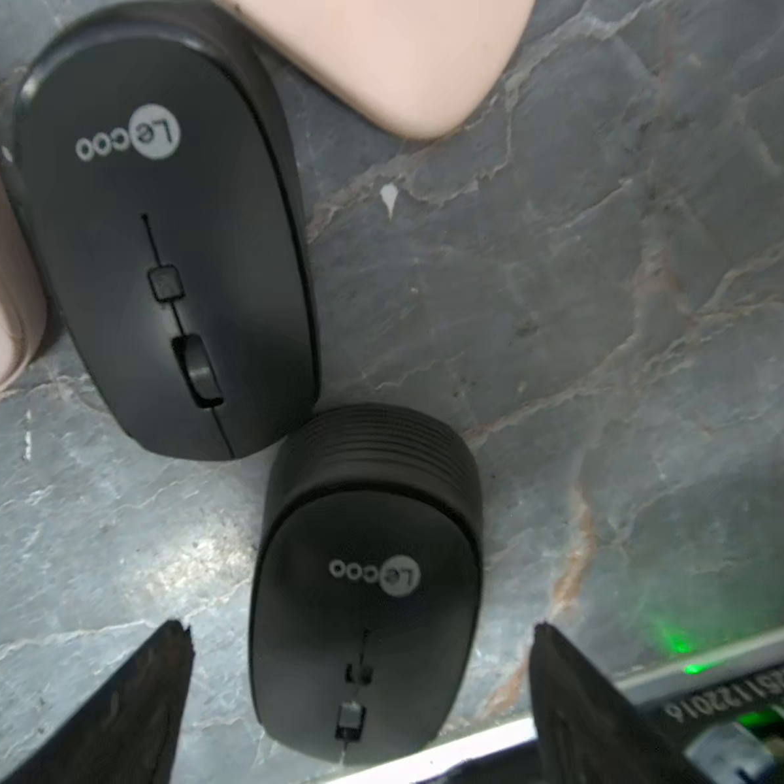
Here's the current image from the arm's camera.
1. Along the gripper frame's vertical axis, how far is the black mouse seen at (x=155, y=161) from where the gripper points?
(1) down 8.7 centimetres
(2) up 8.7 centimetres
(2)
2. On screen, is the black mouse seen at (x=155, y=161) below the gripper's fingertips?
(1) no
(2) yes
(1)
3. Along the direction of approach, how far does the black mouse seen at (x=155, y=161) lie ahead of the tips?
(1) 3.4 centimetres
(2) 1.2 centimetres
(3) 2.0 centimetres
(1)
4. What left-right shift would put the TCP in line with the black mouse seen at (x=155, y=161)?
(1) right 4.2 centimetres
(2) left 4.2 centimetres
(2)
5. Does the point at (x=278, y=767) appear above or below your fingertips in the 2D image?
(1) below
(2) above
(1)
